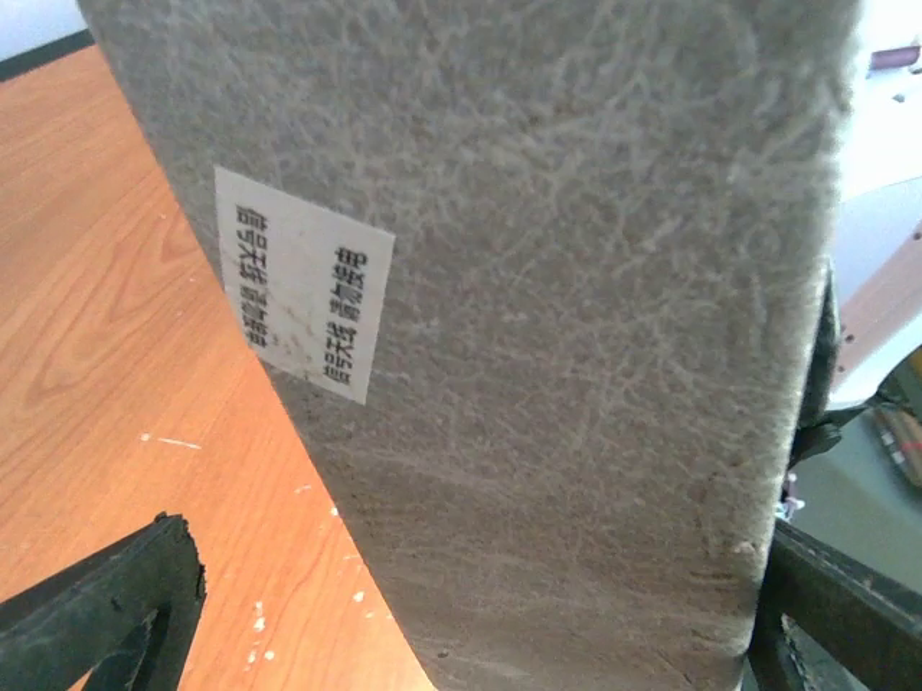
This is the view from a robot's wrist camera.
In the photo, the white label is found to the left of the gripper.
In the gripper's camera frame, the direction toward the white label is up.
